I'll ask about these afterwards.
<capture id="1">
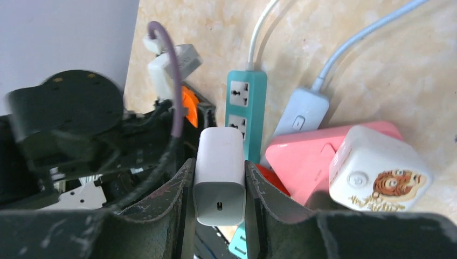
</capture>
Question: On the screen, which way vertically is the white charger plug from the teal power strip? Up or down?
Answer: down

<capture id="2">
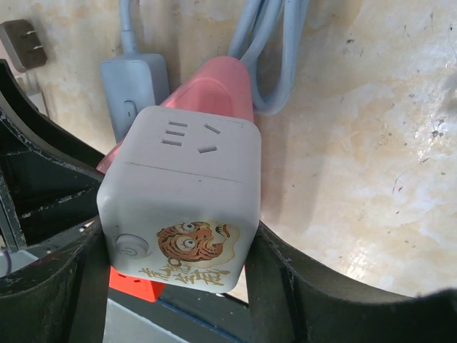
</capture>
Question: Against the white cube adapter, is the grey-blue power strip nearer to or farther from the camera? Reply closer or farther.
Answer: farther

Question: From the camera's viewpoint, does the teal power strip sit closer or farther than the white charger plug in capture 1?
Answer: farther

